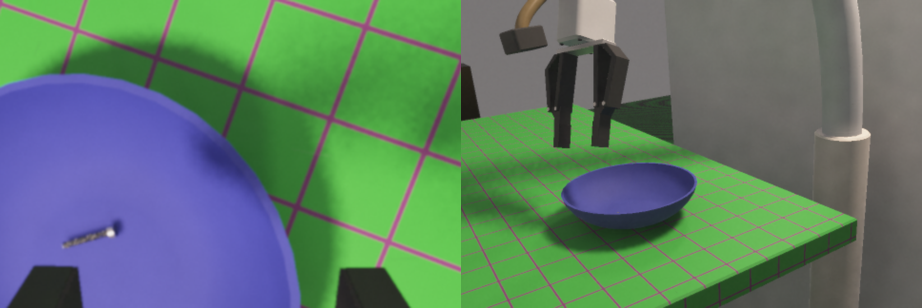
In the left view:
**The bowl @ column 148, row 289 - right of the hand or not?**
No.

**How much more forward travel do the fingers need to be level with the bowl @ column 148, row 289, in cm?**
Close to 7.0 cm.

